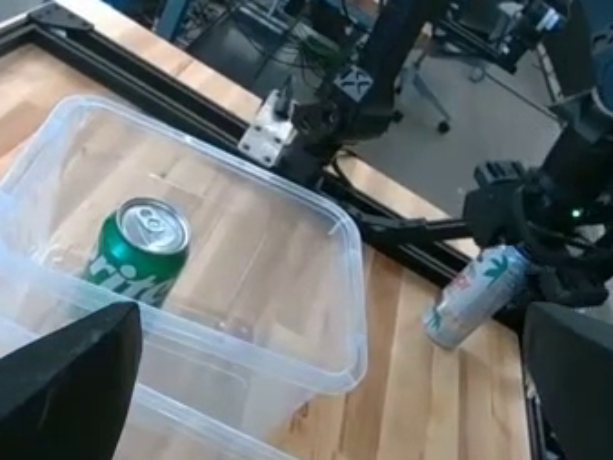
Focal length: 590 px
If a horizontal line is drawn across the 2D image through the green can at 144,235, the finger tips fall below it.
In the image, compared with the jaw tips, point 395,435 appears lower.
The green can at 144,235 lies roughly 32.5 centimetres from the fingertips.
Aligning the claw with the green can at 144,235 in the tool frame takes 11.2 centimetres left and 9.0 centimetres down.
